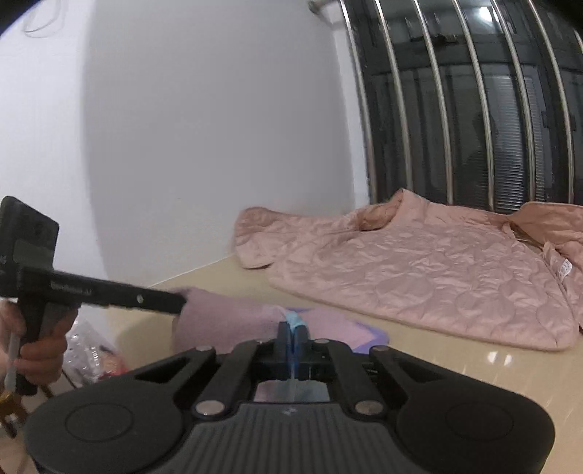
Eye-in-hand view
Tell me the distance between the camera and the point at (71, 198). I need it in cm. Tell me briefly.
42.8 centimeters, roughly.

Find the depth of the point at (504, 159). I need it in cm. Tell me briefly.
Roughly 56.4 centimeters.

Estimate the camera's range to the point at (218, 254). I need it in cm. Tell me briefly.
About 64.7 centimeters from the camera.

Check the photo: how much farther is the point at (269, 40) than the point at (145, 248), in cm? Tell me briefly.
Looks like 10.8 centimeters.

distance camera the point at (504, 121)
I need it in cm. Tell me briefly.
Roughly 52.3 centimeters from the viewpoint.

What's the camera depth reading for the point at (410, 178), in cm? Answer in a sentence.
I'd say 76.2 centimeters.

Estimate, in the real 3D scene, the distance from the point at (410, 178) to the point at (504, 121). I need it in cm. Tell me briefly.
Roughly 37.2 centimeters.

